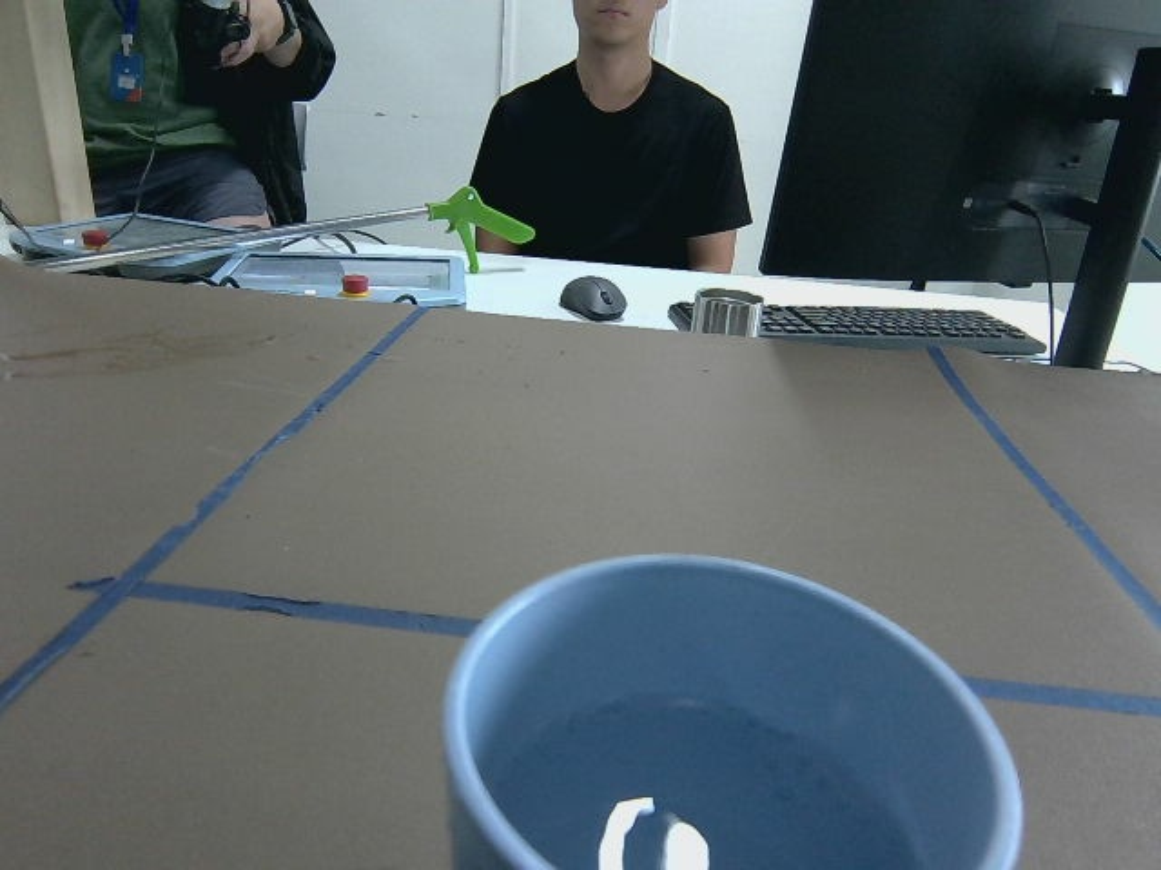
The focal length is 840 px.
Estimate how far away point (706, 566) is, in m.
0.15
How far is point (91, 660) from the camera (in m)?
0.27
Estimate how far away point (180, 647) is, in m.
0.28
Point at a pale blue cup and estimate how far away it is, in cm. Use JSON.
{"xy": [722, 711], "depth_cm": 15.8}
